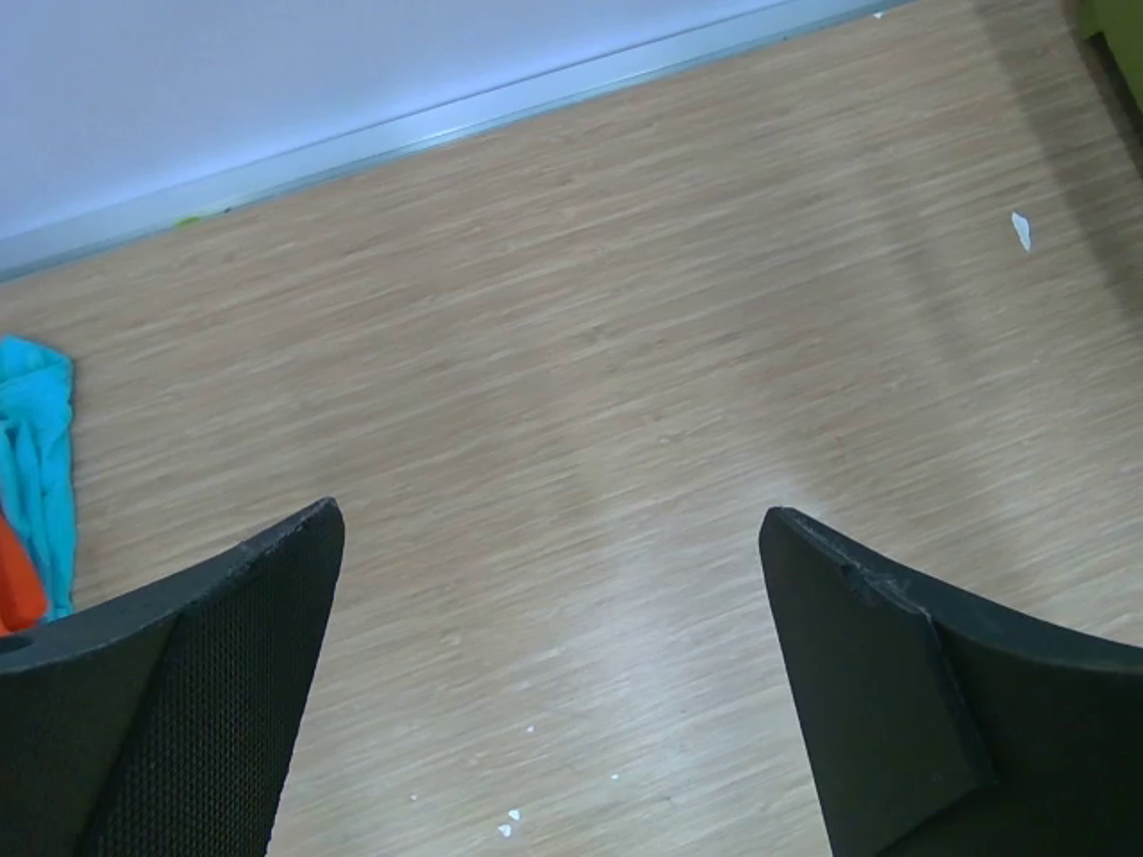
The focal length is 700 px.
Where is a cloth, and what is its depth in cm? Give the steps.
Location: (38, 500)
Edge pixels: (34, 343), (39, 576)
Size in the image = sqrt((39 - 34)^2 + (576 - 343)^2) = 233 px
True size ≈ 14.8 cm
Distance from the camera = focal length * true size / size in the image = 700 * 14.8 / 233 = 44.5 cm
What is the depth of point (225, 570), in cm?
10.4
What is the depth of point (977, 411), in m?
0.47
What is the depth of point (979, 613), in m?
0.09
